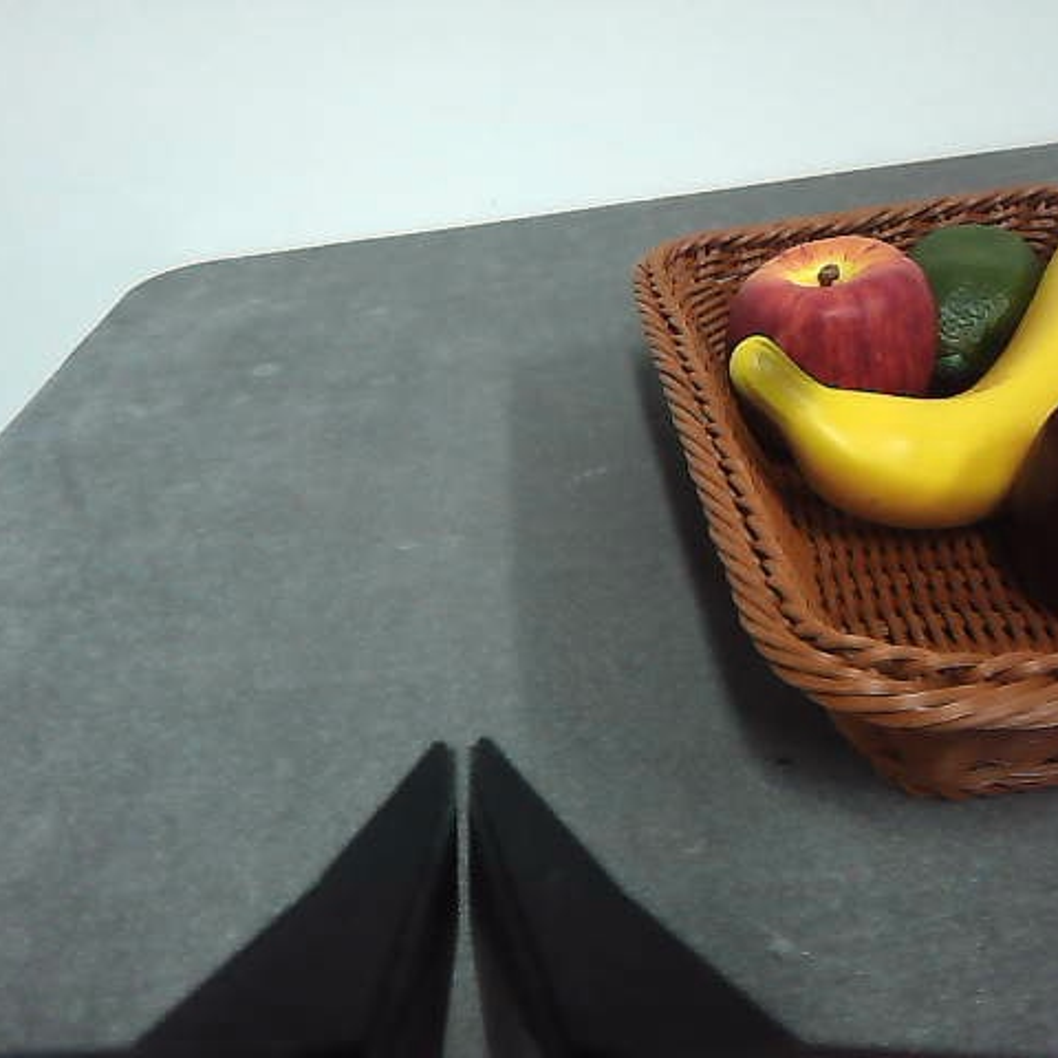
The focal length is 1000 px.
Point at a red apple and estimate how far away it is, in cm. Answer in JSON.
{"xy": [847, 303], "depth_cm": 32.2}
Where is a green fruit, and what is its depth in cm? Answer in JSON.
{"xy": [979, 265], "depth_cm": 36.0}
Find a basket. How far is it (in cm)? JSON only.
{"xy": [955, 682], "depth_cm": 19.9}
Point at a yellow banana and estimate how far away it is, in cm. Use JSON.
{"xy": [900, 461], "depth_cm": 28.8}
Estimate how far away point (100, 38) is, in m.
0.642
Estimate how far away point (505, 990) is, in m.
0.095
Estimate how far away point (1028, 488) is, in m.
0.275
